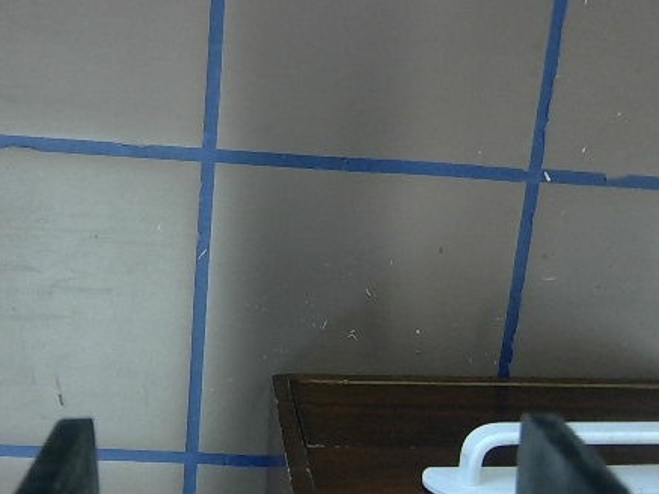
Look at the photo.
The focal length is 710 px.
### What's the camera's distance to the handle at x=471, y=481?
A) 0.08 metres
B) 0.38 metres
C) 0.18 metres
B)

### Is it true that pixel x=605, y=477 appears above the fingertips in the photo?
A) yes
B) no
B)

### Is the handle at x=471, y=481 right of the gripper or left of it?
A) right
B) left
A)

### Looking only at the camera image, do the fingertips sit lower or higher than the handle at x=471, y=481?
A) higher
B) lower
A)

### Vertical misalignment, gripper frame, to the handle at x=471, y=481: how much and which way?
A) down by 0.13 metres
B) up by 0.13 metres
A)

